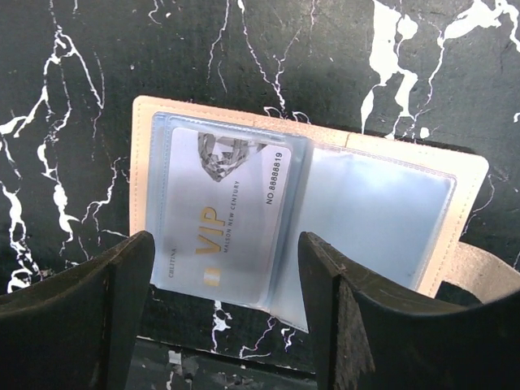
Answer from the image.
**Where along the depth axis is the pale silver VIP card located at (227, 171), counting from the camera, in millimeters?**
166 mm

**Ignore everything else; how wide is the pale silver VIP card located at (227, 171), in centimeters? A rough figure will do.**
6 cm

